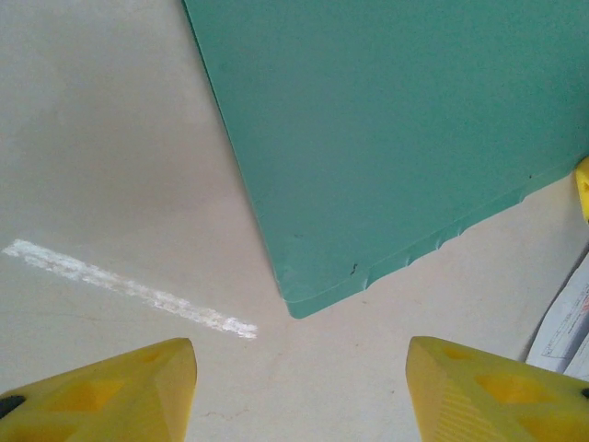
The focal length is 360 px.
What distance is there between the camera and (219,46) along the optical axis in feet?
0.387

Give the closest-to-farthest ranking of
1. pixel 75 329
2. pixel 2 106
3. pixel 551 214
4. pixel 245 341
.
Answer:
pixel 2 106, pixel 75 329, pixel 245 341, pixel 551 214

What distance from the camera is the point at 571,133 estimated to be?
0.211 meters

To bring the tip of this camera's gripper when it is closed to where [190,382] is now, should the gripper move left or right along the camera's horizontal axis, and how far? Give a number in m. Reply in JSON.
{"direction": "left", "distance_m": 0.028}

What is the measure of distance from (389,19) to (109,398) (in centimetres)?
15.2

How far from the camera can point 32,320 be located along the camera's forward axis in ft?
0.411

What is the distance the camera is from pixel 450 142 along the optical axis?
6.88 inches

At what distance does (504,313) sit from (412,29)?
8.19 inches

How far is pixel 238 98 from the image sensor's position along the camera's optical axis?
0.415ft

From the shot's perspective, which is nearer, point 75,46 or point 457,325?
point 75,46

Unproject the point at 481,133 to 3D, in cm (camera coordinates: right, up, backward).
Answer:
(9.4, 4.4, -18.1)

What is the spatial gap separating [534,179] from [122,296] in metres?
0.227

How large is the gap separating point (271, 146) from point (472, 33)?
0.104m

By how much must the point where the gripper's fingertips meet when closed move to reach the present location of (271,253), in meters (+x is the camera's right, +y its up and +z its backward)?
(-0.011, 0.021, -0.062)

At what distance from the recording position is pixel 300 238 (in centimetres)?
15.9

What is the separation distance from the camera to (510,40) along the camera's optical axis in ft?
0.550

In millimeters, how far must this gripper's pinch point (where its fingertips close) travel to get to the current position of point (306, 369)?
108

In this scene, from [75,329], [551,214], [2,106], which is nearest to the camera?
[2,106]

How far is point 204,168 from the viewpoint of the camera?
0.131 meters

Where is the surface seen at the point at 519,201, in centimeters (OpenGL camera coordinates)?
(13.4, 1.1, -21.4)

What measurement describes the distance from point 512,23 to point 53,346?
23.5 centimetres

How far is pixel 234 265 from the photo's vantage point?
0.151 meters

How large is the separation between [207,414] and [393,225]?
0.426 ft

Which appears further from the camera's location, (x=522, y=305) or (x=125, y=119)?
(x=522, y=305)

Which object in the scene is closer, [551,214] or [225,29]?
[225,29]

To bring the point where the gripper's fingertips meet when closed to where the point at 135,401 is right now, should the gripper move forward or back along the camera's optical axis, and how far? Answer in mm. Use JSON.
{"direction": "back", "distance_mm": 31}

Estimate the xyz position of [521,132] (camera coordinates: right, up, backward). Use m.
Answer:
(0.122, 0.048, -0.193)
